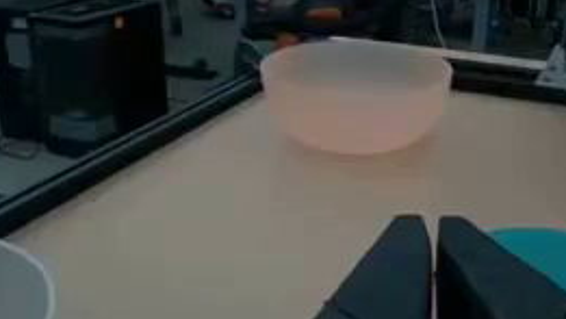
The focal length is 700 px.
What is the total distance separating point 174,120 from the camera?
2.269 feet

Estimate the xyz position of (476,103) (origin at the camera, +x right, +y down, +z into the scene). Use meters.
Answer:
(0.218, -0.063, 0.767)

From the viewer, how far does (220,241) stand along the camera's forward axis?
49.6cm

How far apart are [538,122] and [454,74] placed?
139 mm

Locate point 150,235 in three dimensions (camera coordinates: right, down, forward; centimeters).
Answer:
(-8.9, 5.2, 50.6)

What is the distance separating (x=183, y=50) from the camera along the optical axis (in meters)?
3.905

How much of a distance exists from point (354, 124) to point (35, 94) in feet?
8.354

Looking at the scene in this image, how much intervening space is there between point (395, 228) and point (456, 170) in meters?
0.513

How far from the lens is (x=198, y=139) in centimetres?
67.6

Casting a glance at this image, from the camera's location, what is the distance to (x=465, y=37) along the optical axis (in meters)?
3.422

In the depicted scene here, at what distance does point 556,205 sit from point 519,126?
0.177 m

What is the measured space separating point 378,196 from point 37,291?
0.957 feet

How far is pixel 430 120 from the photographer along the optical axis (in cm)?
62.3

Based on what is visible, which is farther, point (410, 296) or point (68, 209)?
point (68, 209)

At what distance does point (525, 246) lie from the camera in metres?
0.396

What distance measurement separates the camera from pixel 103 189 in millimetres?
577

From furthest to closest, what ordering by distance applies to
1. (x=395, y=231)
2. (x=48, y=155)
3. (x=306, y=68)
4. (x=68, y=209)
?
(x=48, y=155) → (x=306, y=68) → (x=68, y=209) → (x=395, y=231)

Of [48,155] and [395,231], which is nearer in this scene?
[395,231]

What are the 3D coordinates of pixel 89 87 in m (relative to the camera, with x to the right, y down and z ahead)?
(-0.723, -0.277, 2.797)

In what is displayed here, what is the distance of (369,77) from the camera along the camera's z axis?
676 millimetres

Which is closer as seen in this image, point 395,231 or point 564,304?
point 564,304

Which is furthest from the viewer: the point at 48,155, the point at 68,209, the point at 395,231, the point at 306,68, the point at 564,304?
the point at 48,155

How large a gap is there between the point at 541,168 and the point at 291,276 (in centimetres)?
27.3
